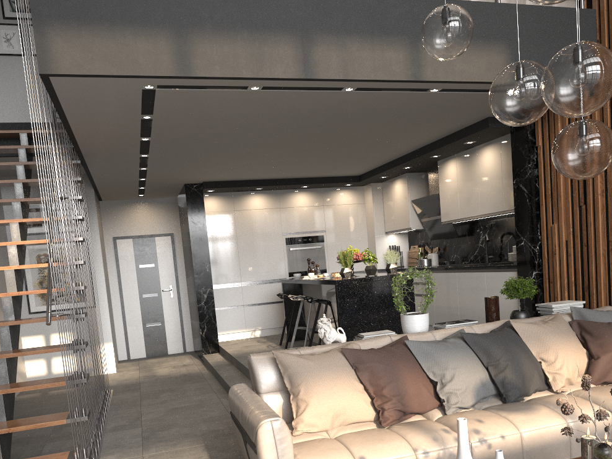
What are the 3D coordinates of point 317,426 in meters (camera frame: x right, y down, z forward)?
(0.07, 1.12, 2.98)

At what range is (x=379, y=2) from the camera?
13.9 ft

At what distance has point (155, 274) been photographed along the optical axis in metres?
9.15

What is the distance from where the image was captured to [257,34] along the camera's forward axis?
3.94 metres

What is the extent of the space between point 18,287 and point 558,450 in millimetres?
4378

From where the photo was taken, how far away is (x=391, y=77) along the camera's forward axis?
422 cm

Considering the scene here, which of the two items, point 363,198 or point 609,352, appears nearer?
point 609,352

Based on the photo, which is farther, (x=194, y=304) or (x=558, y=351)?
(x=194, y=304)

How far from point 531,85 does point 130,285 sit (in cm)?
799

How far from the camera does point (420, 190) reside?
828 centimetres

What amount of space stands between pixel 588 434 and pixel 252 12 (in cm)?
329

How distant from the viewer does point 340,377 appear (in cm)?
313

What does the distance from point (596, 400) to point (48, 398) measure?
591cm

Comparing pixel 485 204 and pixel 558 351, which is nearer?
pixel 558 351

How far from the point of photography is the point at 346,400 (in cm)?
306

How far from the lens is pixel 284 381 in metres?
3.28

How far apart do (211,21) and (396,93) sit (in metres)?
1.55

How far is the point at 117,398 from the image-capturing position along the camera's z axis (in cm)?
602

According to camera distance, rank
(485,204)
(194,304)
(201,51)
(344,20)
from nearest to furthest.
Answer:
(201,51)
(344,20)
(485,204)
(194,304)

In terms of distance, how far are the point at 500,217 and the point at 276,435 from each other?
5152mm

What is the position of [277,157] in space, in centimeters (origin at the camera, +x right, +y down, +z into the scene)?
(-34, -85, 674)

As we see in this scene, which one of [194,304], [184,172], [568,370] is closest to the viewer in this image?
[568,370]

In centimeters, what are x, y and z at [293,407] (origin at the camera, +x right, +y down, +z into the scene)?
(-8, 104, 307)
